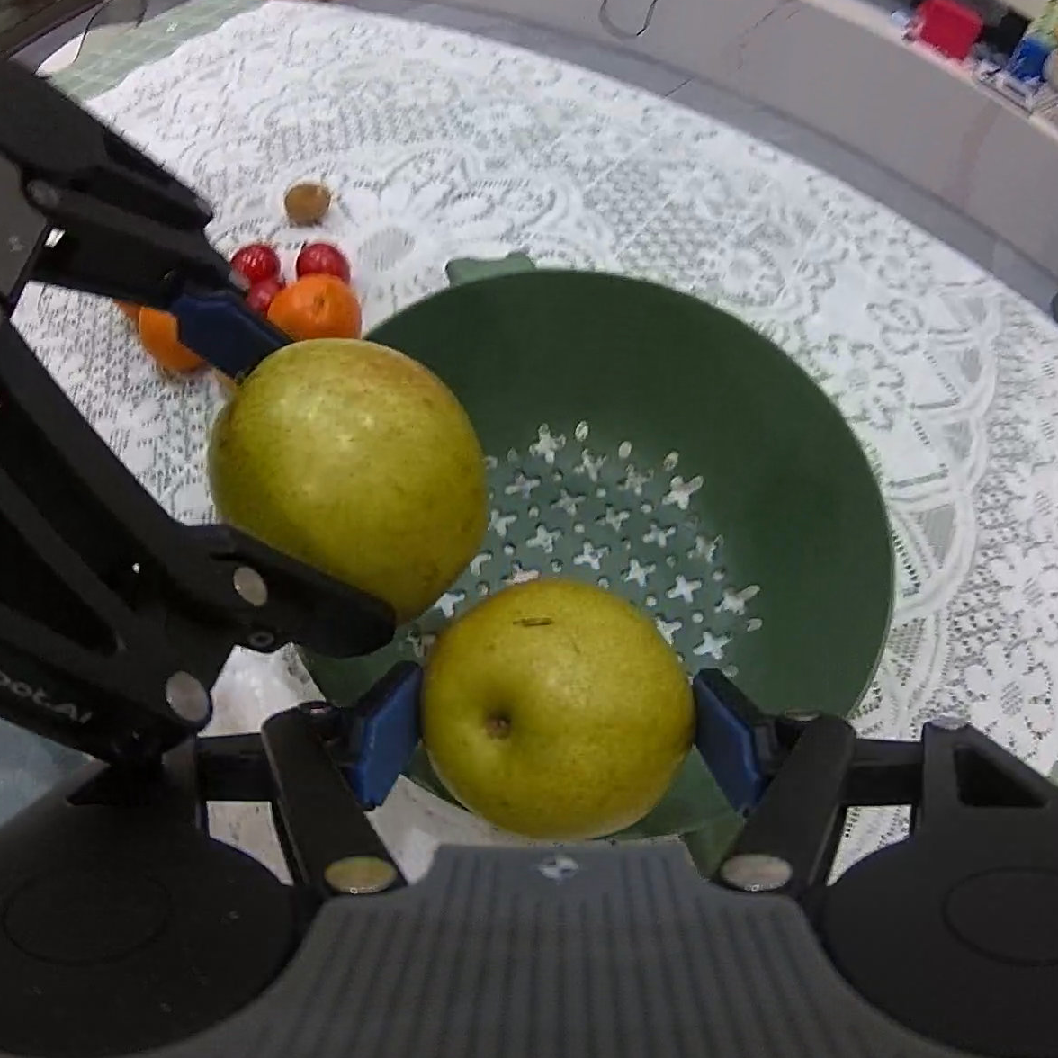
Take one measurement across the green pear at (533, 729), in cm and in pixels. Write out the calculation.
Physical size ≈ 5.3 cm
Edge pixels: (448, 789), (662, 640)
Size in pixels = sqrt((662 - 448)^2 + (789 - 640)^2) = 261 px
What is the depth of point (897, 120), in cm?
114.6
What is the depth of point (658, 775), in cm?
12.4
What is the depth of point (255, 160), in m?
0.392
